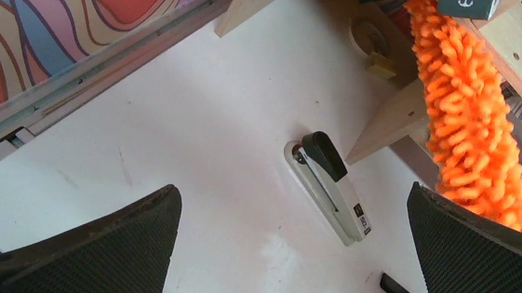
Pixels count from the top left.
(1) Before I go further, how long is the stapler? Tell me briefly.
Solution: 5.6 in.
(2) Depth reading at the stapler? Tell me briefly.
Solution: Estimated at 17.4 in.
